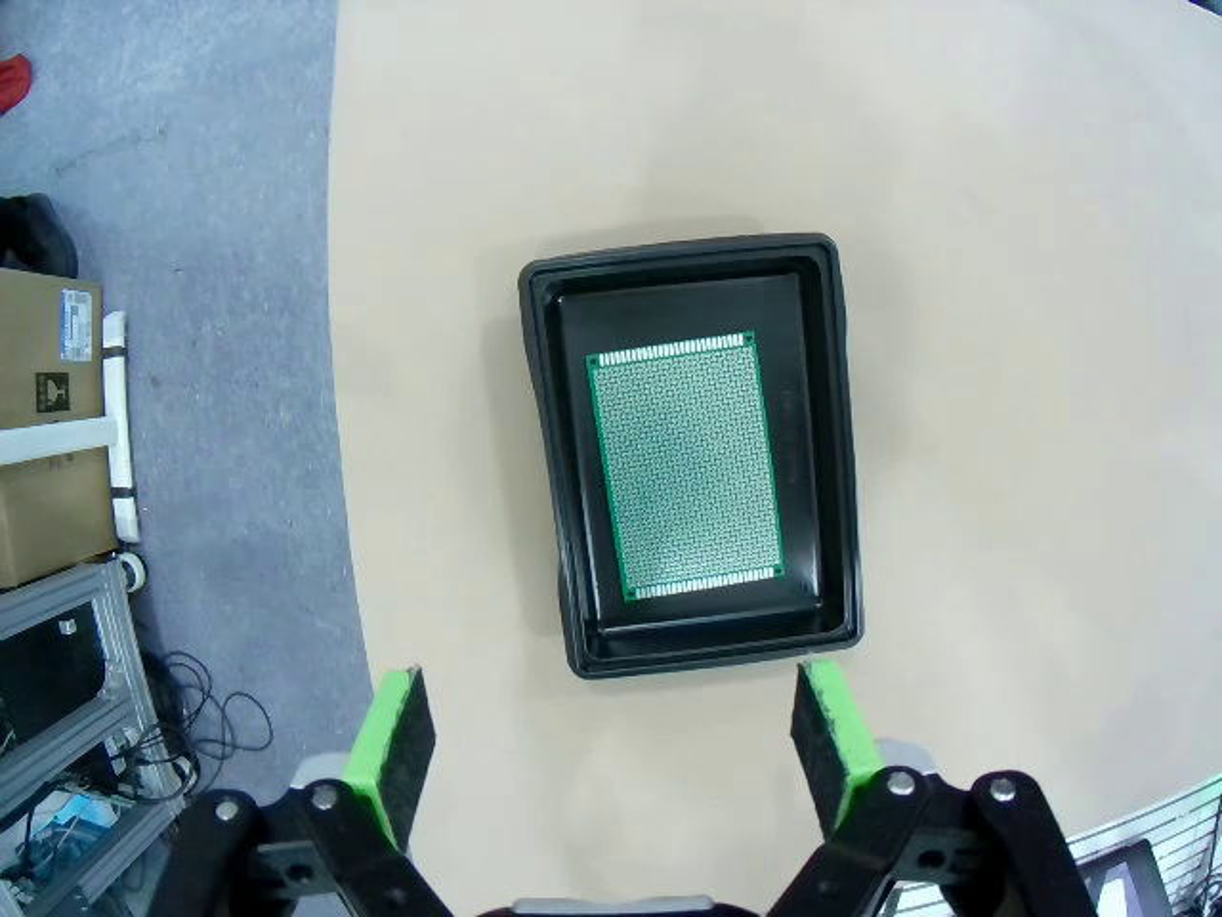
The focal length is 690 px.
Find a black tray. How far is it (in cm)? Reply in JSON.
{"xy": [766, 285], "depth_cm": 30.8}
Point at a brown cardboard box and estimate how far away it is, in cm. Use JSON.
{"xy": [58, 516], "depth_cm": 101.1}
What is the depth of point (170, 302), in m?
1.16
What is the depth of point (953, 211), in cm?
30.7
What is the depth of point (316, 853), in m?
0.09
